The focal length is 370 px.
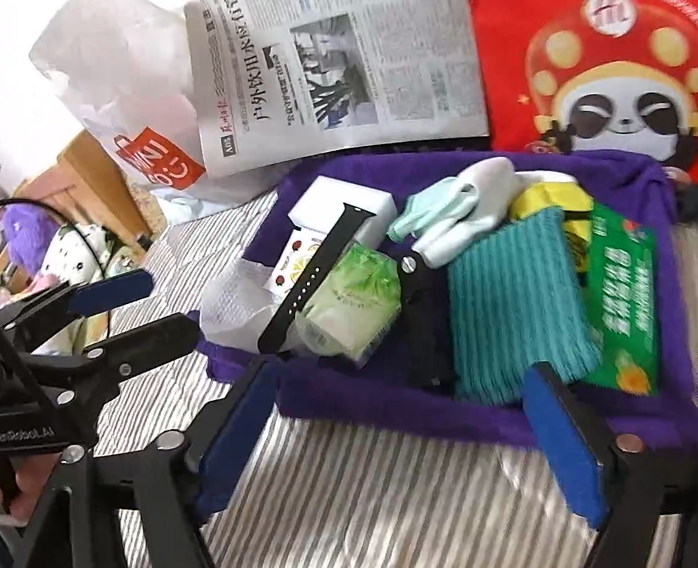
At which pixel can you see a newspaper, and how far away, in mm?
(344, 53), 272 mm

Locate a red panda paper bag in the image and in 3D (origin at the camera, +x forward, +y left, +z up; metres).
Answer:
(618,4), at (0.143, -0.168, 0.183)

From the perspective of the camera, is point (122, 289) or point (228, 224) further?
point (228, 224)

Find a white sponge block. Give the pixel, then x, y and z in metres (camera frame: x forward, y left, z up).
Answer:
(336, 202), at (0.311, 0.011, 0.068)

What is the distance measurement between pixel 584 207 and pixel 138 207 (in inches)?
38.12

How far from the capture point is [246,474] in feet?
0.803

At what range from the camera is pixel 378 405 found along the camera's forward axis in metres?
0.207

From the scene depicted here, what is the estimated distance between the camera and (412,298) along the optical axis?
24.5 centimetres

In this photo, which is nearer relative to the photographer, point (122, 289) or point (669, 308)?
point (669, 308)

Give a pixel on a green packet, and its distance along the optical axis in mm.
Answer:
(621,290), 182 mm

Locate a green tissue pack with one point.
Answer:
(350, 308)

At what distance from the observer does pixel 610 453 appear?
61 millimetres

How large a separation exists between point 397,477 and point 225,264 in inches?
11.07

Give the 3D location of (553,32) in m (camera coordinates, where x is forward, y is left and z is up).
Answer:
(0.186, -0.136, 0.175)

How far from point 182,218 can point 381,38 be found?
13.85 inches

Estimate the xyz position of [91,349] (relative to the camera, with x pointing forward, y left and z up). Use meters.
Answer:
(0.121, 0.103, -0.027)

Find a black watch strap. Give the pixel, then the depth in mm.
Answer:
(311, 278), 285 mm

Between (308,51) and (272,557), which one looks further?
(308,51)

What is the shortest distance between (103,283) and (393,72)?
0.266 m

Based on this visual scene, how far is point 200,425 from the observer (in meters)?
0.084

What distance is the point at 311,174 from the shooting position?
36.2cm

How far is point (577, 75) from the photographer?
200 mm

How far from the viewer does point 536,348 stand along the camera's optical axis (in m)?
0.176
